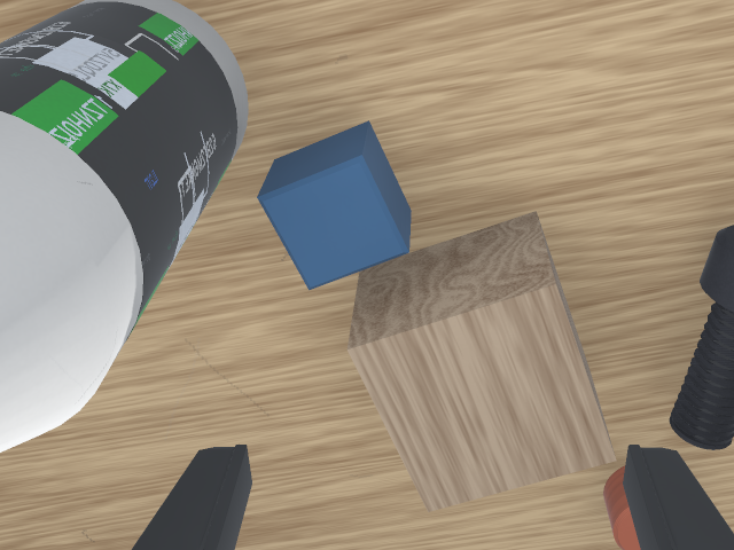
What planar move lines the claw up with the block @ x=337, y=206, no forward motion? 0.025 metres to the left and 0.005 metres up, then it's aligned.
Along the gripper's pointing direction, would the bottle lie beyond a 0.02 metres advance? No
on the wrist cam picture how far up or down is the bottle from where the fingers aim Estimate: 0.041 metres up.
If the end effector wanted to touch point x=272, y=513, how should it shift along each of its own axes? Move 0.058 metres to the left, 0.128 metres down and 0.113 metres forward.
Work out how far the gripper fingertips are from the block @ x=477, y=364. Approximately 0.080 metres.
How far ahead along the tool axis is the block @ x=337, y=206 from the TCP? 0.087 metres along the approach axis.
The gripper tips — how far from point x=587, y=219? My estimate: 0.125 metres.
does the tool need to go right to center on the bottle No
